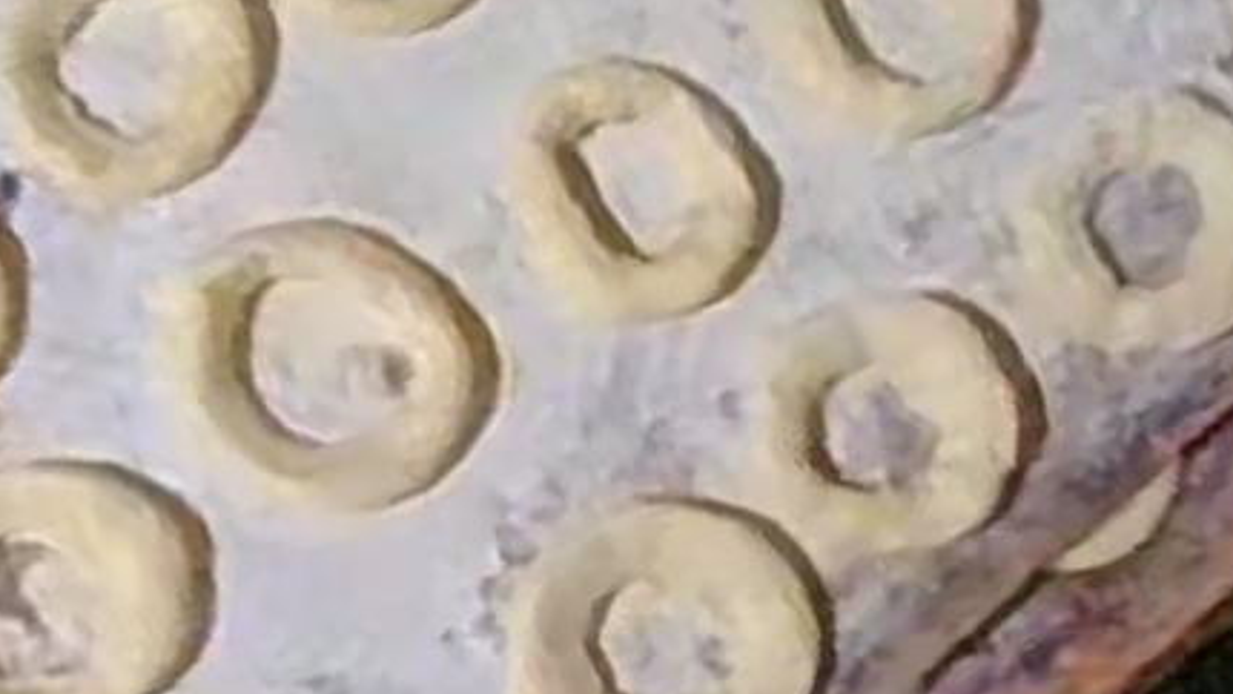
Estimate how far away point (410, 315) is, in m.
0.502
